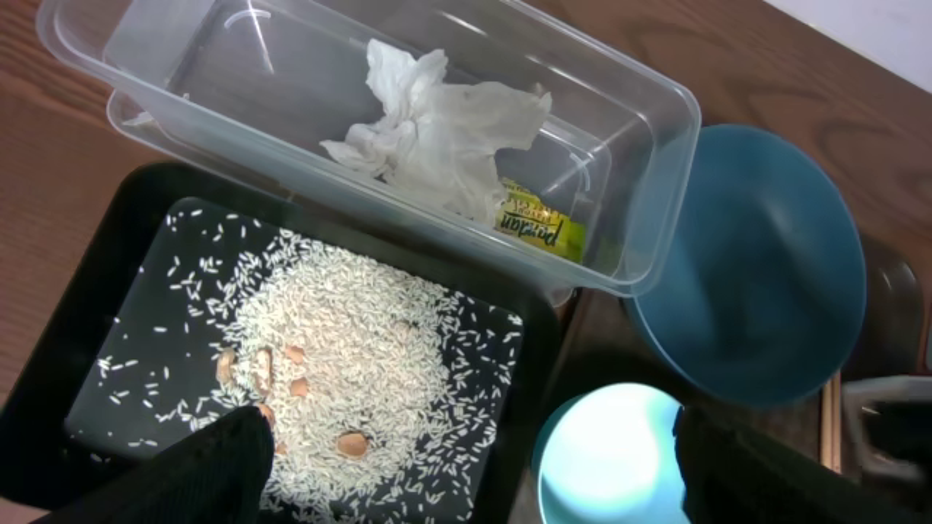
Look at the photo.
From the hand's current position, the yellow wrapper at 539,226 is to the right.
The forward distance from the fingertips along the gripper's pointing direction to the yellow wrapper at 539,226 is 24.1 cm.
